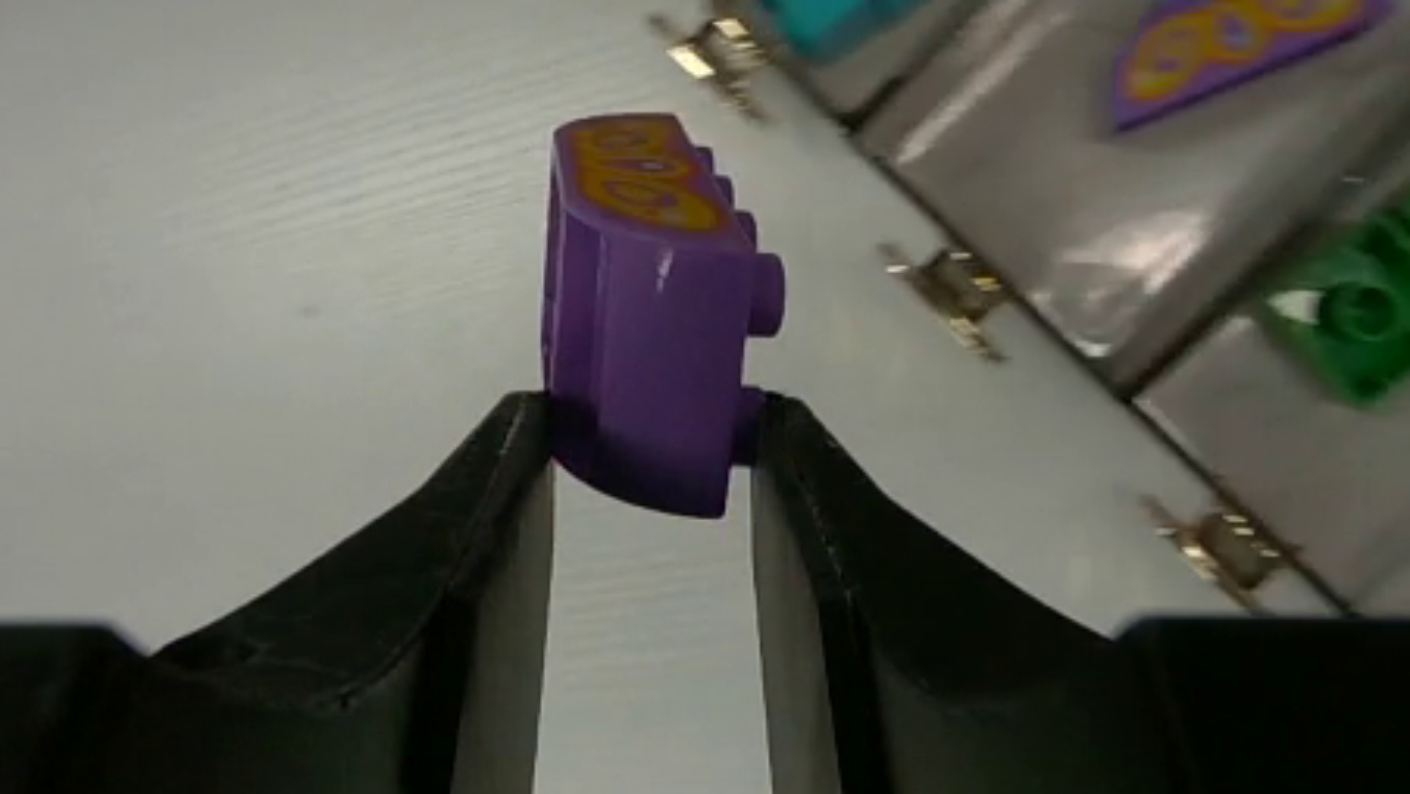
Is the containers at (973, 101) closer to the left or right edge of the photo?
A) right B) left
A) right

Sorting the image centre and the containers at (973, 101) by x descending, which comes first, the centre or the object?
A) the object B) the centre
A) the object

